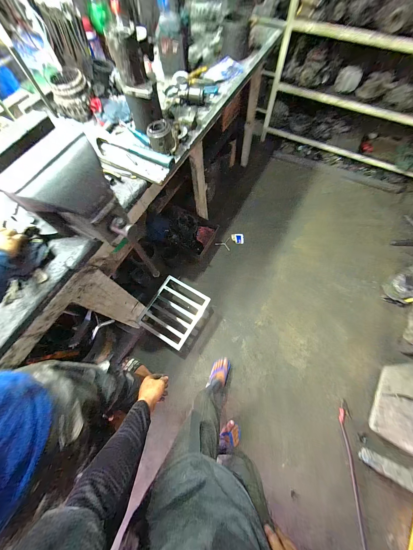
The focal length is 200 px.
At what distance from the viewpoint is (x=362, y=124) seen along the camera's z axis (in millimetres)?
1720

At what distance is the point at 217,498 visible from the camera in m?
0.43

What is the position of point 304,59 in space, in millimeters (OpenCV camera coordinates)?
(768, -1683, 1577)

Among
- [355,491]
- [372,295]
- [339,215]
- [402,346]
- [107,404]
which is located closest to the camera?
[107,404]

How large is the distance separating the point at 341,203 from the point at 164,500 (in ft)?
7.31

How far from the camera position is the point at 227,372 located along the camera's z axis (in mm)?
1239

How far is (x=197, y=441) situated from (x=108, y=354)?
811mm

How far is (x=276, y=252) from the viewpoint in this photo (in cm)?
160.2

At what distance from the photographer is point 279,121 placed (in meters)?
1.97

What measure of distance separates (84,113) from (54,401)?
990 millimetres

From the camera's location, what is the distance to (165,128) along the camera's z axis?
67.7 cm

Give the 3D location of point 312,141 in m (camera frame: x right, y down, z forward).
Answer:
(1.042, -1.309, 1.979)

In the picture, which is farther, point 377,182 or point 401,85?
point 377,182

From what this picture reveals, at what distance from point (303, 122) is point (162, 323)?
2223 millimetres

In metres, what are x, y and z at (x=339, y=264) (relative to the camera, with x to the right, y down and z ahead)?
(1.105, -0.091, 1.679)

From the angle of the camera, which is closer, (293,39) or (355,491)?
(355,491)

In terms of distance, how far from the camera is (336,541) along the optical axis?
3.183 feet

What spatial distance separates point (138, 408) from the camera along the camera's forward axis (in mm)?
493

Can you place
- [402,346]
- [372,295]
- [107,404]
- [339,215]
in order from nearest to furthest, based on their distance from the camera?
[107,404] → [402,346] → [372,295] → [339,215]

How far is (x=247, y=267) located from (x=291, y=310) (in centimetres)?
43.7

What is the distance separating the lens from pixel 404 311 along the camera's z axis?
1382 millimetres

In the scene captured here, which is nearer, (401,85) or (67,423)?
(67,423)

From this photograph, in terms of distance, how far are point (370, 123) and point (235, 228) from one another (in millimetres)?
1473
